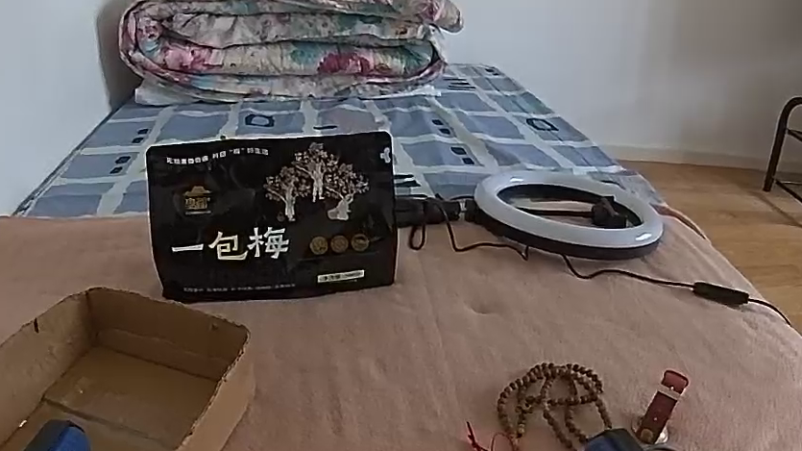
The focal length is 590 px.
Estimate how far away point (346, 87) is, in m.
1.276
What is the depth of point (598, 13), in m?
1.655
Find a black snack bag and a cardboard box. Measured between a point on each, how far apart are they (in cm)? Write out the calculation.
Black snack bag: at (260, 215), depth ≈ 56.0 cm
Cardboard box: at (148, 376), depth ≈ 45.8 cm
Difference across the image ≈ 15.9 cm
Depth difference = 56.0 - 45.8 = 10.2 cm
Distance = √(difference across the image² + depth difference²) = √(15.9² + 10.2²) = 18.9 cm
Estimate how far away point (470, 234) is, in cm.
69.6
